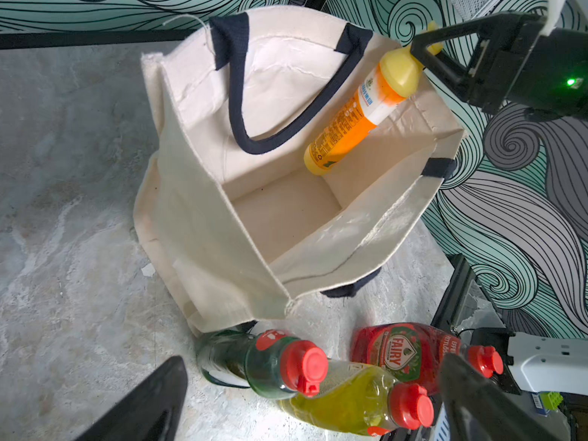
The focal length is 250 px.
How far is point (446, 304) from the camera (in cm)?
60.1
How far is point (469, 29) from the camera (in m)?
0.237
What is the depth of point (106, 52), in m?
0.377
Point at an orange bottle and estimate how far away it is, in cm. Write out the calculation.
Pixel: (346, 132)
Edges: (315, 175), (413, 57)
Apparent size = √((413 - 315)² + (175 - 57)²) = 153 px
True size ≈ 20.8 cm
Distance = focal length × true size / apparent size = 250 × 20.8 / 153 = 34.0 cm
